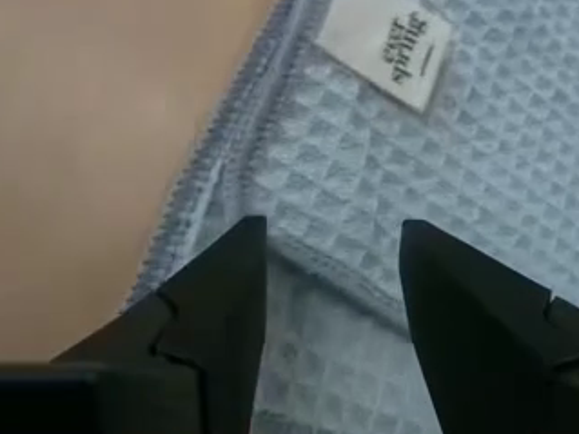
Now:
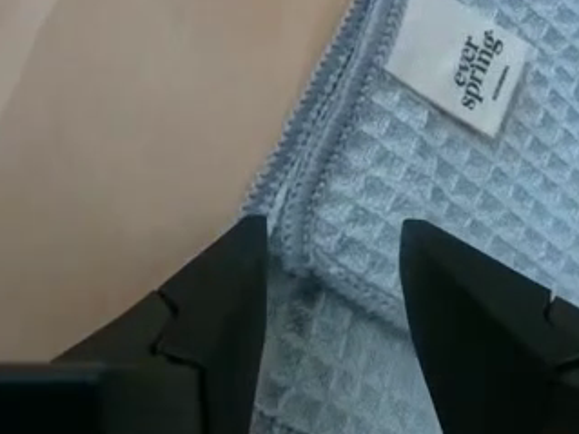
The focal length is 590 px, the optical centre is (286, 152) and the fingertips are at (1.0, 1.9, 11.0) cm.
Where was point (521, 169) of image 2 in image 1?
[451, 140]
